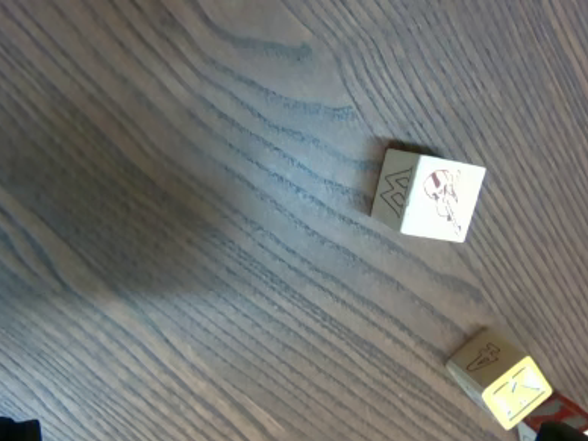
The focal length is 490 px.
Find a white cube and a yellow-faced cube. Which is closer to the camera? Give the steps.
White cube: at (426, 194), depth ≈ 18.7 cm
Yellow-faced cube: at (497, 376), depth ≈ 22.5 cm
Comparison: 18.7 < 22.5
Closer: white cube
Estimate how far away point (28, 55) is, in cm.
16.9
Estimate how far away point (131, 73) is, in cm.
17.8
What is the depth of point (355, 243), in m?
0.220
